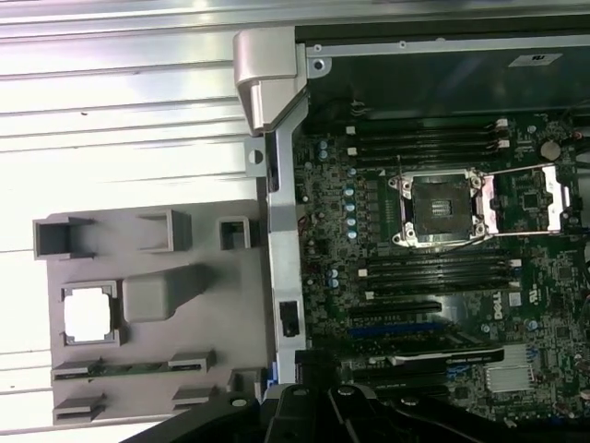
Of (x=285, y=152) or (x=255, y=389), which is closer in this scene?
(x=285, y=152)

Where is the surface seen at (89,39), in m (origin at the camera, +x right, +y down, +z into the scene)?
(-0.215, -0.195, 0.378)

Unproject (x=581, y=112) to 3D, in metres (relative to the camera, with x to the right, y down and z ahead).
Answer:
(0.296, -0.118, 0.373)

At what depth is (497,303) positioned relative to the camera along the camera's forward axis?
0.360 meters

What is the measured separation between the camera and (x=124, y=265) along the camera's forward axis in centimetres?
36.3

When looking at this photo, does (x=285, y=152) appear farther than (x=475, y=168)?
No

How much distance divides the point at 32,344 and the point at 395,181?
1.312 ft

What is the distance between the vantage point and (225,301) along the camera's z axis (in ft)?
1.195

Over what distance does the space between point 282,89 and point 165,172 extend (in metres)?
0.206

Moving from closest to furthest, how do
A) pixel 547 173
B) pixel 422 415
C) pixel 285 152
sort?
pixel 422 415 → pixel 285 152 → pixel 547 173

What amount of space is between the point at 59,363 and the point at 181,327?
12.6 centimetres

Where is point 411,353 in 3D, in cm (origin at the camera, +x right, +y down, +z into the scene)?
(9.4, 10.2, 29.2)

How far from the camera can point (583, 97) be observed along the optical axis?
1.107ft

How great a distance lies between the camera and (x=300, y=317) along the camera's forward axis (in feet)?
0.674

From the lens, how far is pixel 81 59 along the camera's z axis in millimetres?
376

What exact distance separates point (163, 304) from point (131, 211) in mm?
173

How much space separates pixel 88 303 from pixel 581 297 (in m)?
0.487

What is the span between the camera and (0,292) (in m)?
0.366

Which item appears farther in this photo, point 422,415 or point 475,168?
point 475,168

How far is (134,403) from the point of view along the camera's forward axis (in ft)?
1.177

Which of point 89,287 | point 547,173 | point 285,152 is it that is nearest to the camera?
point 285,152

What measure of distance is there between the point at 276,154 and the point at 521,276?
29.0 cm

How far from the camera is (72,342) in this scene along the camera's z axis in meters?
0.348
